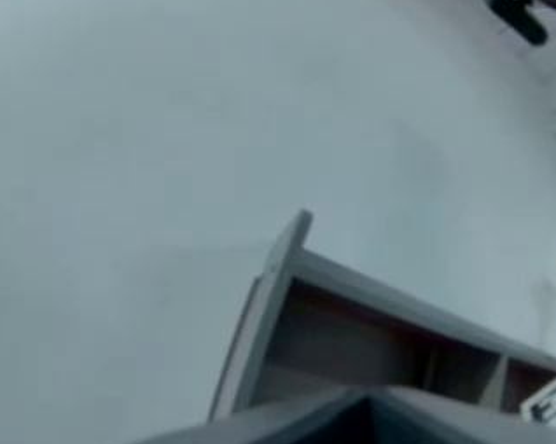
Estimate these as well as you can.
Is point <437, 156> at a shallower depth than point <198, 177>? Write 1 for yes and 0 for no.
0
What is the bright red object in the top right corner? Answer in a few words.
It's black, not red; unclear what it is
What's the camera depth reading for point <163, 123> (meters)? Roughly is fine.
0.36
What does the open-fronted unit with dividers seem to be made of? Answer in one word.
Wood
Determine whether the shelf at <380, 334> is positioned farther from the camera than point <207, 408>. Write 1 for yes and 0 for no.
1
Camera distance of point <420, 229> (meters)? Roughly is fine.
0.41
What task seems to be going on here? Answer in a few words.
Unclear, perhaps reaching toward a shelf
